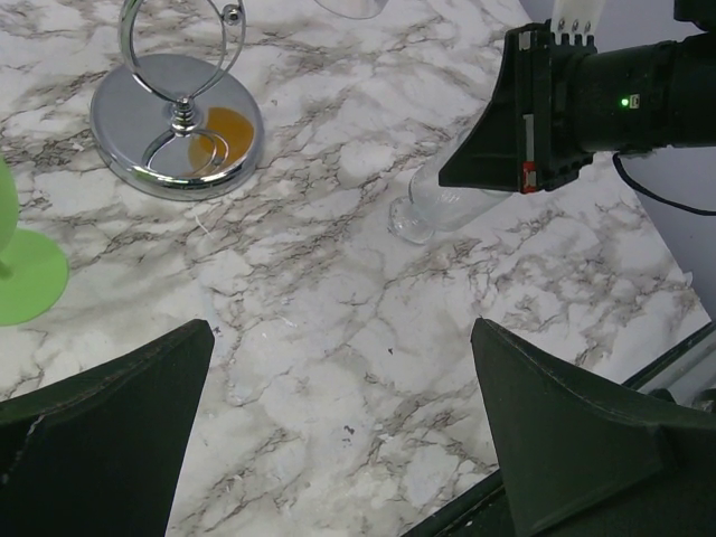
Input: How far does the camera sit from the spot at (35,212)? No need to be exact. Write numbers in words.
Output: thirty-four centimetres
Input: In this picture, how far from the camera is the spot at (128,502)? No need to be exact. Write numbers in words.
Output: ten centimetres
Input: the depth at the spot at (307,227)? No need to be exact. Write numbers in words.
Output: forty-two centimetres
